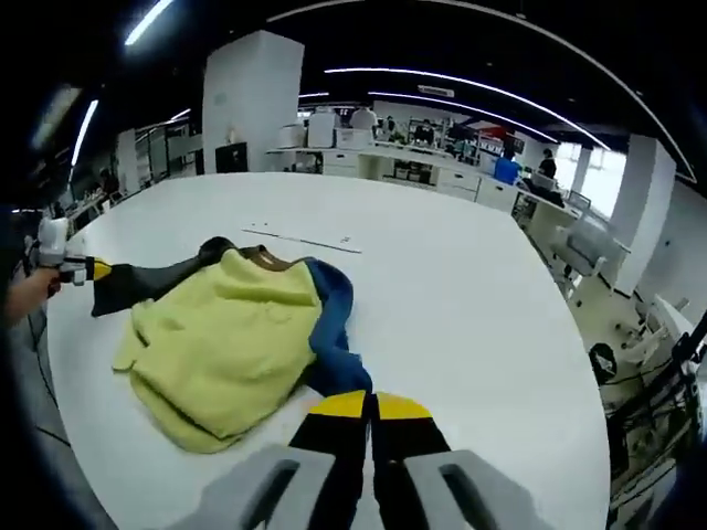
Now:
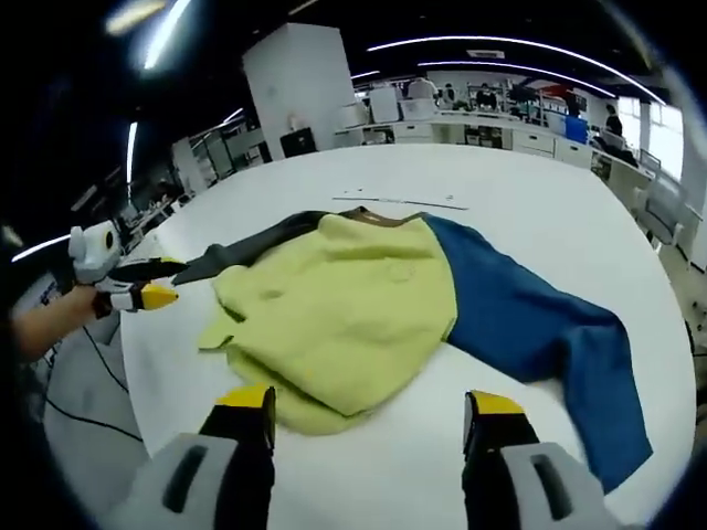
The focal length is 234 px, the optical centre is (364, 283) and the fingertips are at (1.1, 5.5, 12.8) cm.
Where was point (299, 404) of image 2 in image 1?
[185, 426]
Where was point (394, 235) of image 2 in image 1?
[279, 279]
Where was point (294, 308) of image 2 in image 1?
[187, 340]
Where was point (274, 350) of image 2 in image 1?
[166, 378]
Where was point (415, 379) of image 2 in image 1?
[278, 411]
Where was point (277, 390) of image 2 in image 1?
[167, 412]
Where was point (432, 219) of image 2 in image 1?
[317, 264]
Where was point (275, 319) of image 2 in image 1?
[170, 349]
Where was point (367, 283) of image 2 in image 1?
[250, 322]
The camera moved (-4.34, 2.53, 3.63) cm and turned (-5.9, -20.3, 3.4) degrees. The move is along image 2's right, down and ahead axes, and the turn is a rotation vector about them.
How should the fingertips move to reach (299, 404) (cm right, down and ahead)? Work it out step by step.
In image 1: (185, 426)
Lens distortion: too large to triangulate
Estimated depth ~ 16.5 cm
Right of the camera ~ -5.2 cm
Down from the camera ~ 9.8 cm
Offset = (right, down, depth) - fingertips = (-5.2, 9.8, 16.5) - (1.1, 5.5, 12.8) = (-6.3, 4.3, 3.7) cm
Between the fingers? no
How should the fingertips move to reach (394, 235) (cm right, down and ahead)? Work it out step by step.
In image 1: (279, 279)
Lens distortion: too large to triangulate
Estimated depth ~ 29.5 cm
Right of the camera ~ 3.9 cm
Down from the camera ~ -6.2 cm
Offset = (right, down, depth) - fingertips = (3.9, -6.2, 29.5) - (1.1, 5.5, 12.8) = (2.8, -11.7, 16.7) cm
Between the fingers? no
